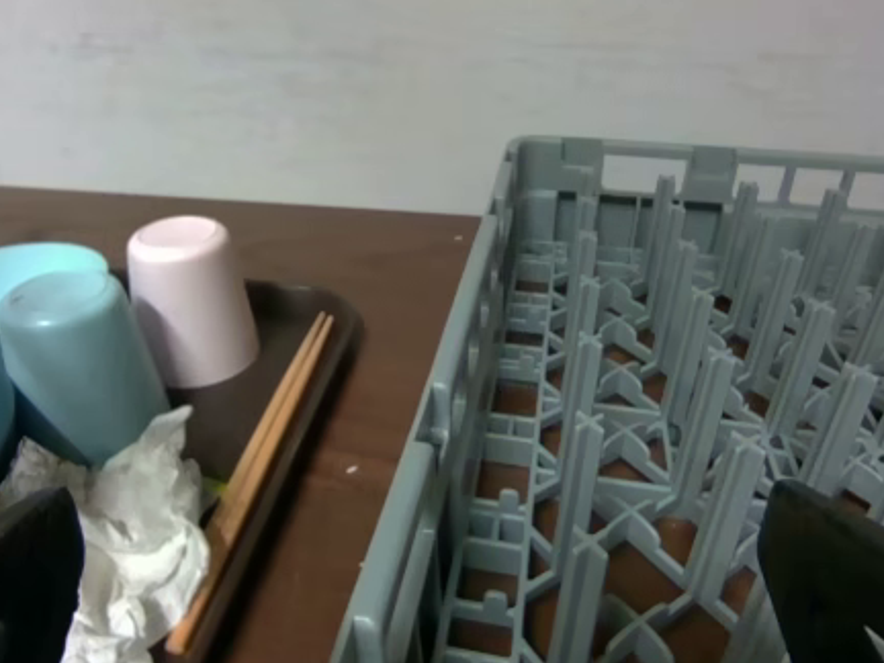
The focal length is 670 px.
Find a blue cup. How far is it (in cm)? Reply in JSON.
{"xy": [76, 357], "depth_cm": 30.5}
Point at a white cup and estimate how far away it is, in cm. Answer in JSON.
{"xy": [187, 281], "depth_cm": 35.7}
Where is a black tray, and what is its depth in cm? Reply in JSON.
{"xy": [228, 404], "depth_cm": 37.6}
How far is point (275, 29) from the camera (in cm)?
56.8
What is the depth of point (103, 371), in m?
0.312
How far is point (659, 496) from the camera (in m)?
0.303
